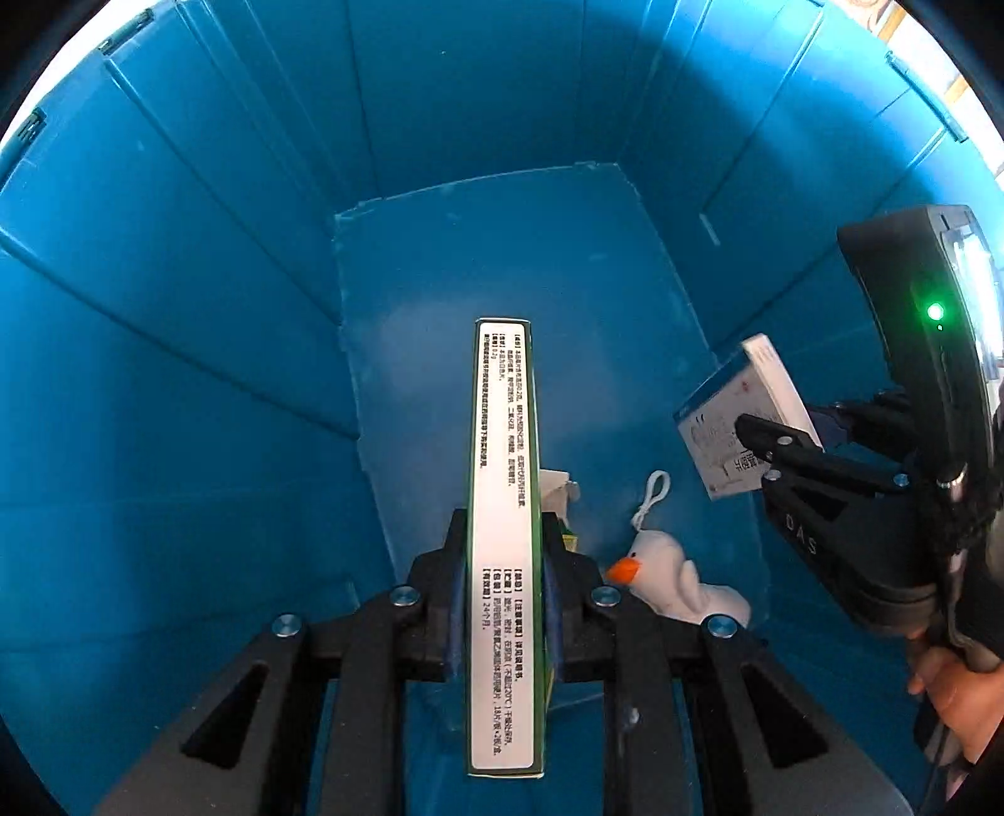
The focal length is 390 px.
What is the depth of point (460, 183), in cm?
32.1
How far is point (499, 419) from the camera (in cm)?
11.9
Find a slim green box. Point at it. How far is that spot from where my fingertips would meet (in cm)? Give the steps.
Where the fingertips would meet: at (499, 522), depth ≈ 13.1 cm
Slim green box: at (507, 437), depth ≈ 11.7 cm
Forward = object depth - fingertip depth = 11.7 - 13.1 = -1.4 cm
Right of the fingertips ≈ 0.2 cm
Down from the fingertips ≈ -3.0 cm
Straight-line distance = √(forward² + right² + down²) = √((-1.4)² + 0.2² + (-3.0)²) = 3.3 cm
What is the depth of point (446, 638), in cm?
7.2
